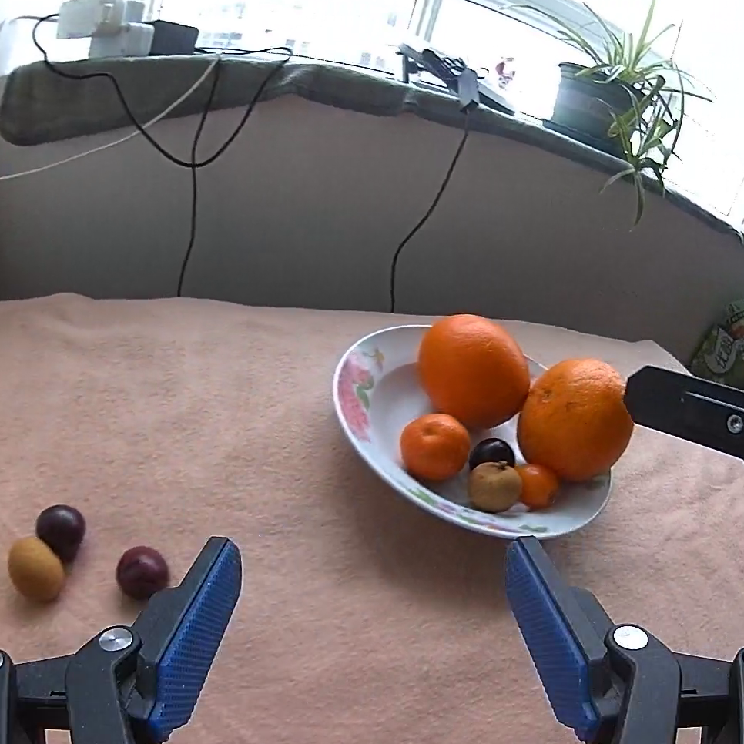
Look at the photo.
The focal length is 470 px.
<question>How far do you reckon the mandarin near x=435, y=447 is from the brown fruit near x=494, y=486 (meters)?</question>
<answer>0.036 meters.</answer>
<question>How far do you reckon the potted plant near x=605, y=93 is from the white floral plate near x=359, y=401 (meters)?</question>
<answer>0.543 meters.</answer>
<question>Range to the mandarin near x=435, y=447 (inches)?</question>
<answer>9.6 inches.</answer>
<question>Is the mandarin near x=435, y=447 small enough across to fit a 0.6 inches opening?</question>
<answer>Nope.</answer>
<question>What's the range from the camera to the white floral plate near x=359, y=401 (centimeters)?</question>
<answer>27.0 centimeters.</answer>
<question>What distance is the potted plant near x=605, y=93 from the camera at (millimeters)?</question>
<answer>447 millimeters.</answer>
